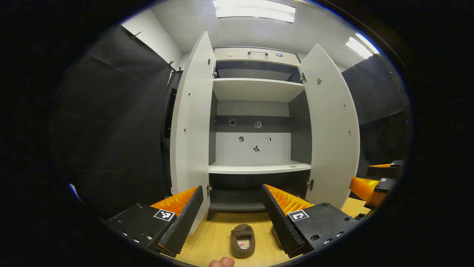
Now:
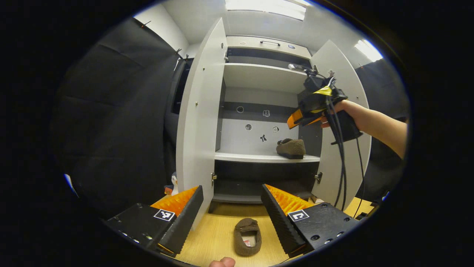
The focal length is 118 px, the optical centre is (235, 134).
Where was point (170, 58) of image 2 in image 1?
[163, 71]
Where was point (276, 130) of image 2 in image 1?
[268, 140]
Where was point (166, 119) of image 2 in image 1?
[162, 134]
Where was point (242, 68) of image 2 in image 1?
[230, 83]
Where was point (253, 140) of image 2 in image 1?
[246, 151]
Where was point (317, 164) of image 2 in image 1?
[309, 171]
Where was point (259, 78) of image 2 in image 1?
[248, 90]
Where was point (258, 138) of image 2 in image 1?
[251, 149]
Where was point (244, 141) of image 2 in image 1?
[237, 152]
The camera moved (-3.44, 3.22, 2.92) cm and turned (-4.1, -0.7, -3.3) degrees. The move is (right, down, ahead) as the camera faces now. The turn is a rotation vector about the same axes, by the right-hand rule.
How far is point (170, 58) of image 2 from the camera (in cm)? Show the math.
Match in image 1: (163, 71)
Lens distortion: too large to triangulate
Depth ~ 84.0 cm
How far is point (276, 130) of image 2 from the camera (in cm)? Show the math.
Match in image 1: (268, 140)
Lens distortion: small
Corrected for the turn = (268, 140) rotated by (4.1, 0.7, 3.3) degrees = (269, 133)
Disparity in x = 269 - 276 = -7 px, too small to triangulate
Depth ~ 72.1 cm
